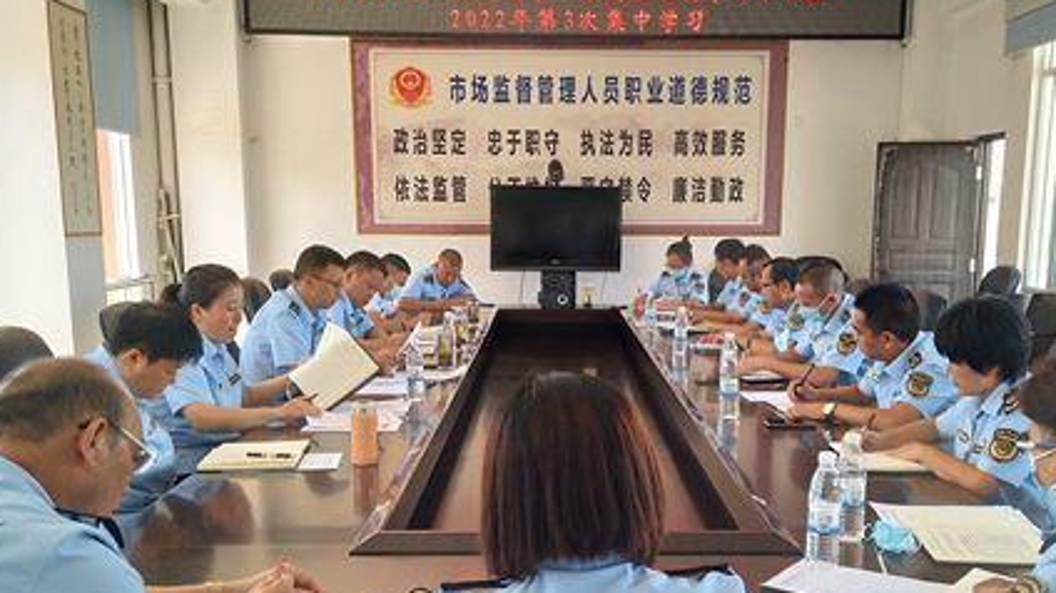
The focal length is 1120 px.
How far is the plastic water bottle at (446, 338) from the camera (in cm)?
503.6
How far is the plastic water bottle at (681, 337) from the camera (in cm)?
552.3
